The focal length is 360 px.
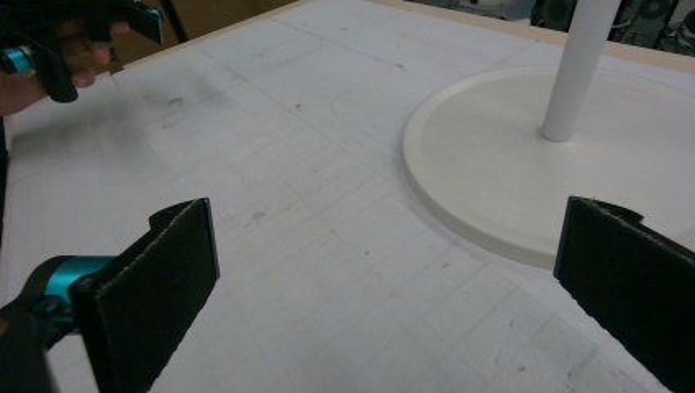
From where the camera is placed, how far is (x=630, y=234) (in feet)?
0.241

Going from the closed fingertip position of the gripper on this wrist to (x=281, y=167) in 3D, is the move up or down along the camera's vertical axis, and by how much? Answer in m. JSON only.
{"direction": "up", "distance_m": 0.029}

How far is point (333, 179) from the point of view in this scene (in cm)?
26.1

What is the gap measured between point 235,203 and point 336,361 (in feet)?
0.458

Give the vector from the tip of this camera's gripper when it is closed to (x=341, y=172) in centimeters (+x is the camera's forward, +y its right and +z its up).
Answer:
(15.2, -1.3, 2.4)

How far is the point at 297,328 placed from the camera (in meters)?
0.181

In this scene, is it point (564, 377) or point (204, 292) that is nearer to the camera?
point (204, 292)

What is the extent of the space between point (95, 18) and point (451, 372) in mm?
394

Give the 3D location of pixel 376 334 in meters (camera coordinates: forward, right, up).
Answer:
(0.172, 0.014, -0.067)

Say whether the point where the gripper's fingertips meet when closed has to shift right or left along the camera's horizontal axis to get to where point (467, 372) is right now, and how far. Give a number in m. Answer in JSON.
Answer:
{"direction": "right", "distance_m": 0.044}

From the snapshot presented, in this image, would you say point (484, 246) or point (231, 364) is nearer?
point (231, 364)

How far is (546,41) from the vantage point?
0.366 metres

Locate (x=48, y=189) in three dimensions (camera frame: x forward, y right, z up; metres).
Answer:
(0.314, -0.265, 0.006)

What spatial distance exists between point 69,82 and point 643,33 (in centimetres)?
180.5

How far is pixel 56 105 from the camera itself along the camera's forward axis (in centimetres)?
45.4

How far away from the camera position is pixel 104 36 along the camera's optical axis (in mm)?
328

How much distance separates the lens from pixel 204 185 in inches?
11.07

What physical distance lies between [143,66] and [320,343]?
1.651ft

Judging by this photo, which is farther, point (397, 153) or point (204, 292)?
point (397, 153)

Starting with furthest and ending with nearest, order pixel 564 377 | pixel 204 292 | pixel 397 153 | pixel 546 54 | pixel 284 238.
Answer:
1. pixel 546 54
2. pixel 397 153
3. pixel 284 238
4. pixel 564 377
5. pixel 204 292

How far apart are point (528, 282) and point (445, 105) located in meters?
0.160

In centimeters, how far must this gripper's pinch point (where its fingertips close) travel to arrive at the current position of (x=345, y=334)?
8.8

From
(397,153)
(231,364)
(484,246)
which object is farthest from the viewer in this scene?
(397,153)

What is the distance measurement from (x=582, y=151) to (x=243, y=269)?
224 millimetres

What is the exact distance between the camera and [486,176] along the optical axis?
0.731 feet

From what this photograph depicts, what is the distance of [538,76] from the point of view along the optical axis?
297 mm

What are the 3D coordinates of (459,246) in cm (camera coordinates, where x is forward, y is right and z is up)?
(20.1, 6.4, -2.9)
